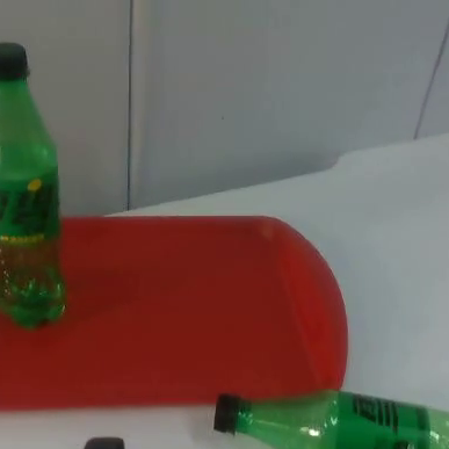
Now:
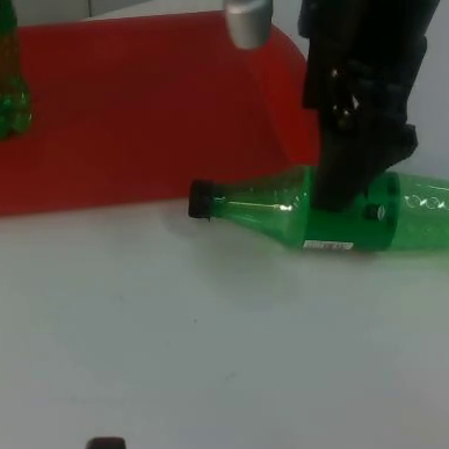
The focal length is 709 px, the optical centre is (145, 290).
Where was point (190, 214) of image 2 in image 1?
[215, 427]
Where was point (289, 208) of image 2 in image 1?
[317, 433]
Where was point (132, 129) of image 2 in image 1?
[161, 326]
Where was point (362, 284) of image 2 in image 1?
out of view
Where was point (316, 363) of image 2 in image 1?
out of view
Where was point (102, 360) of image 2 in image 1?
out of view
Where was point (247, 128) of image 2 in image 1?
[274, 334]
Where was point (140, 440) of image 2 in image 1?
out of view
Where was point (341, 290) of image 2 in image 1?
out of view
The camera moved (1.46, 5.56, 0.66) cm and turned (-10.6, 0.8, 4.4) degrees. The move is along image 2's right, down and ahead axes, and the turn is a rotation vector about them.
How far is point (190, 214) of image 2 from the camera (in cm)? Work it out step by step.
In image 1: (215, 427)
Lens distortion: small
Without the rotation = (215, 427) rotated by (10.6, -0.8, -4.4) degrees = (209, 289)
Parallax in y = 289 − 214 = 75 px
Pixels from centre = 289 − 290 = -1 px
Depth = (focal length × move down − pixels from centre × move ahead) ÷ parallax = (709 × 5.56 − (-1) × 0.66) ÷ 75 = (3942.04 − (-0.66)) ÷ 75 = 3942.7 ÷ 75 = 52.6 cm
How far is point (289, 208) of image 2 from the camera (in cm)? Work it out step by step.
In image 1: (317, 433)
Lens distortion: small
Without the rotation = (317, 433) rotated by (10.6, -0.8, -4.4) degrees = (309, 287)
Parallax in y = 287 − 208 = 79 px
Pixels from centre = 287 − 290 = -3 px
Depth = (focal length × move down − pixels from centre × move ahead) ÷ parallax = (709 × 5.56 − (-3) × 0.66) ÷ 79 = (3942.04 − (-1.98)) ÷ 79 = 3944.02 ÷ 79 = 49.9 cm
